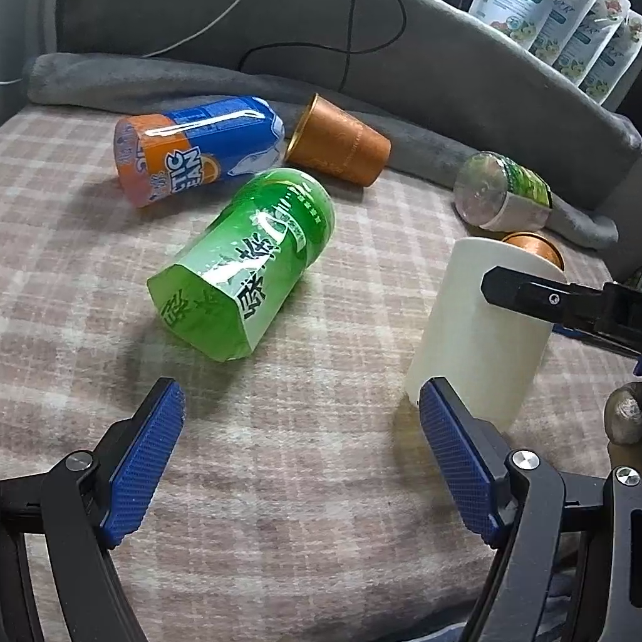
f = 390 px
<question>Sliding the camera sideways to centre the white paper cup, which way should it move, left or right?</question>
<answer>right</answer>
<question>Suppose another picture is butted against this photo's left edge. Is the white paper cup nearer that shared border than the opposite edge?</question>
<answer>no</answer>
